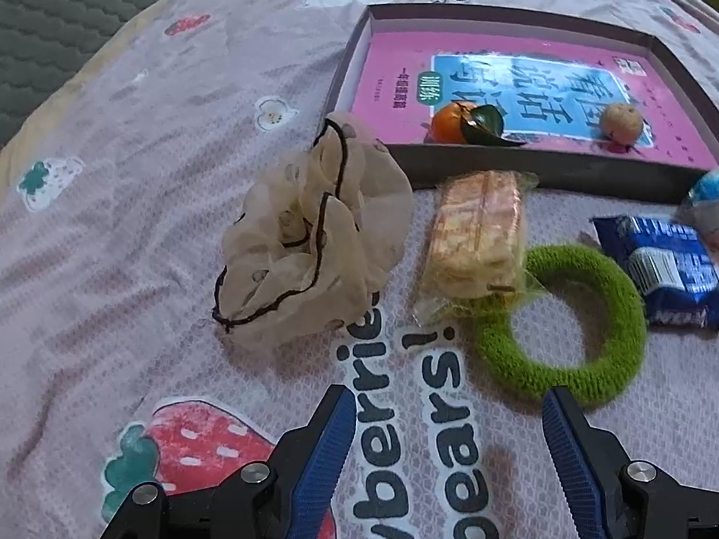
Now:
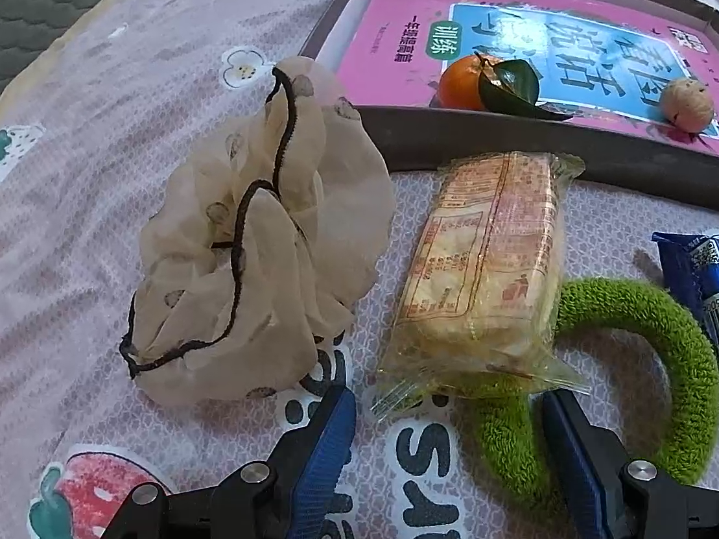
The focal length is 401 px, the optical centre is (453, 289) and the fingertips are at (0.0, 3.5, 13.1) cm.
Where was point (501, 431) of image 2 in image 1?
[495, 337]
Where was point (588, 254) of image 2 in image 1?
[545, 236]
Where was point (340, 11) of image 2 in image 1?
[346, 68]
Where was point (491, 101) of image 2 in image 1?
[470, 136]
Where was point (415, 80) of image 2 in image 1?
[411, 122]
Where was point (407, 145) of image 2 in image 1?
[411, 170]
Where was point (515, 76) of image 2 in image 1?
[485, 117]
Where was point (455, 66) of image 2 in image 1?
[441, 112]
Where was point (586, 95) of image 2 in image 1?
[541, 124]
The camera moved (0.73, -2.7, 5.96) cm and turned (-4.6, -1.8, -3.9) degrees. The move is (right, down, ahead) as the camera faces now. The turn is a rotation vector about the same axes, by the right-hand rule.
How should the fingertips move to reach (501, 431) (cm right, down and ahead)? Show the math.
Match in image 1: (495, 337)
Lens distortion: small
Without the rotation = (495, 337) rotated by (4.6, 1.8, 3.9) degrees = (505, 308)
Parallax in y = 308 - 431 = -123 px
Pixels from centre = 308 - 289 = 19 px
Depth = (focal length × move down - pixels from centre × move ahead) / parallax = (401 × (-2.7) - 19 × 5.96) / (-123) = (-1082.7 - 113.24) / (-123) = -1195.94 / (-123) = 9.7 cm
Right of the camera ≈ 1.2 cm
Down from the camera ≈ 3.6 cm
Offset = (right, down, depth) - fingertips = (1.2, 3.6, 9.7) - (0.0, 3.5, 13.1) = (1.2, 0.1, -3.4) cm
Between the fingers? maybe
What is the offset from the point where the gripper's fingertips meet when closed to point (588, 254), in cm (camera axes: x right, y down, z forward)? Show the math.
Match in image 1: (545, 236)
Lens distortion: small
Without the rotation = (545, 236) rotated by (4.6, 1.8, 3.9) degrees = (564, 209)
Parallax in y = 209 - 254 = -45 px
Pixels from centre = 209 - 289 = -80 px
Depth = (focal length × move down - pixels from centre × move ahead) / parallax = (401 × (-2.7) - (-80) × 5.96) / (-45) = (-1082.7 - (-476.8)) / (-45) = -605.9 / (-45) = 13.5 cm
Right of the camera ≈ 4.7 cm
Down from the camera ≈ -1.2 cm
Offset = (right, down, depth) - fingertips = (4.7, -1.2, 13.5) - (0.0, 3.5, 13.1) = (4.7, -4.7, 0.4) cm
Between the fingers? no
